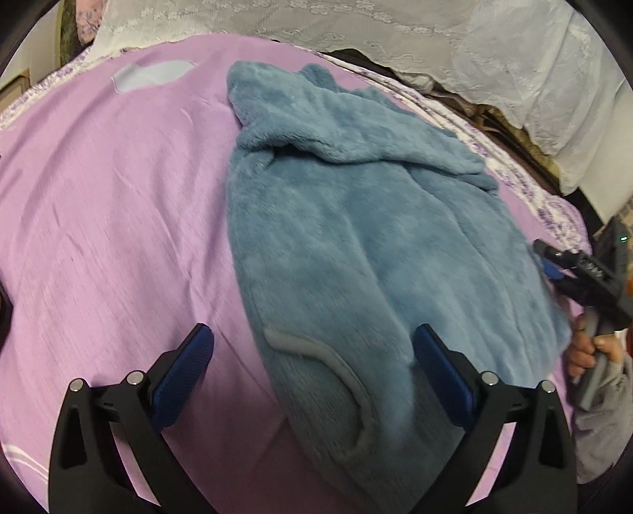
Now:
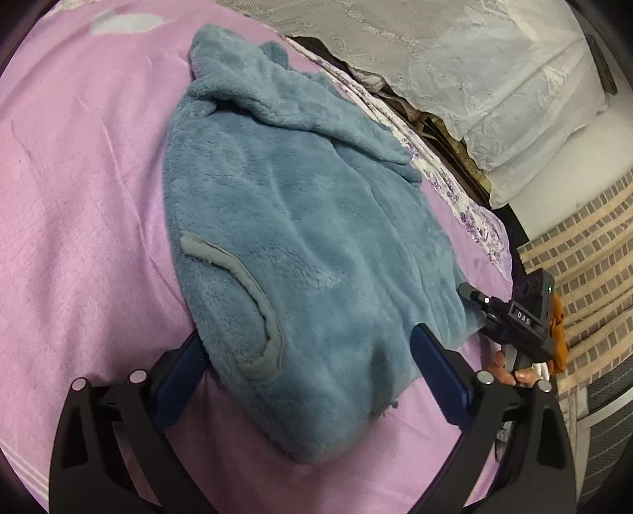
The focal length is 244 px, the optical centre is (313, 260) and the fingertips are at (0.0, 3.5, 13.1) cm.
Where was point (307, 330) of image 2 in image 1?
[401, 410]
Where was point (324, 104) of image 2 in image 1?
[386, 125]
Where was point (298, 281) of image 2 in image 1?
[394, 360]
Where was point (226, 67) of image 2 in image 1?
[272, 108]
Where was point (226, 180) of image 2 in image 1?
[304, 250]
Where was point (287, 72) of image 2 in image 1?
[338, 96]
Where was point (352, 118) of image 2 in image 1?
[418, 133]
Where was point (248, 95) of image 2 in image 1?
[305, 137]
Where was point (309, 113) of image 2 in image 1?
[375, 141]
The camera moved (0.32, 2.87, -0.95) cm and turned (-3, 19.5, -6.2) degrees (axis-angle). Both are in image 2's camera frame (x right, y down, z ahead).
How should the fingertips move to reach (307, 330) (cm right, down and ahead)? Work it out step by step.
Same point in image 1: (401, 410)
Lens distortion: too large to triangulate
Depth ≈ 10.2 cm
Right of the camera = (x − centre x) × depth / focal length = (307 − 313) × 10.2 / 244 = -0.3 cm
Down from the camera = (y − centre y) × depth / focal length = (330 − 260) × 10.2 / 244 = 2.9 cm
Offset = (right, down, depth) − fingertips = (-0.3, 2.9, 10.2) − (0.0, 3.5, 13.1) = (-0.3, -0.6, -2.9) cm
Between the fingers? maybe
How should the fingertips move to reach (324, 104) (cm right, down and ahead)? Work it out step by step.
Same point in image 1: (386, 125)
Lens distortion: too large to triangulate
Depth ≈ 23.0 cm
Right of the camera ≈ 1.2 cm
Down from the camera ≈ -17.2 cm
Offset = (right, down, depth) − fingertips = (1.2, -17.2, 23.0) − (0.0, 3.5, 13.1) = (1.2, -20.7, 9.9) cm
Between the fingers? no
